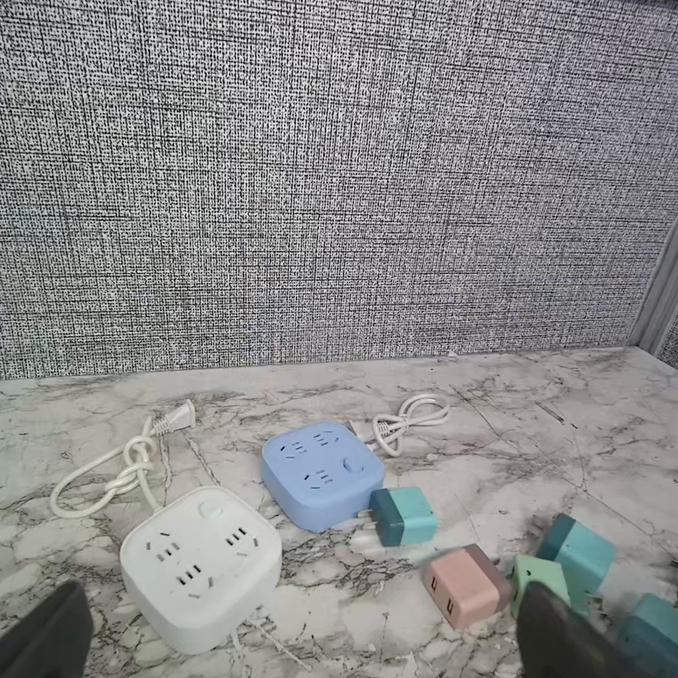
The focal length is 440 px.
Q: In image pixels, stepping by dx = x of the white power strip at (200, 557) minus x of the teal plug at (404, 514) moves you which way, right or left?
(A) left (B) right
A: A
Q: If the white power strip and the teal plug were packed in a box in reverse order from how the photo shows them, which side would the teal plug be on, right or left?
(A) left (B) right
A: A
